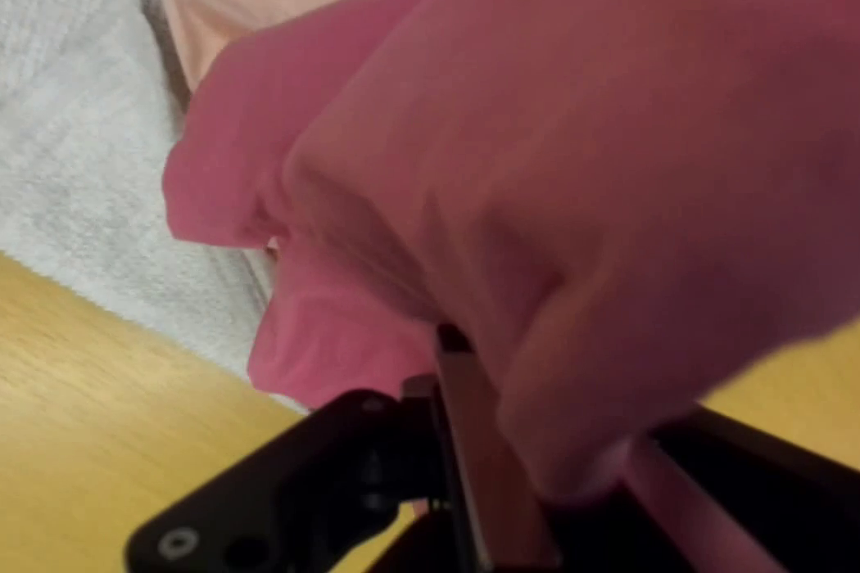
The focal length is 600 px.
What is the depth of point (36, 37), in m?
0.245
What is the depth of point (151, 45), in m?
0.250
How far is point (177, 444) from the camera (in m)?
0.320
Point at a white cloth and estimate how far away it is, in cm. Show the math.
Pixel: (45, 140)
Endpoints: (52, 278), (170, 43)
Apparent size = sqrt((170 - 52)^2 + (278 - 43)^2) = 263 px
Actual size ≈ 11.4 cm
Depth = focal length * actual size / apparent size = 600 * 11.4 / 263 = 26.0 cm
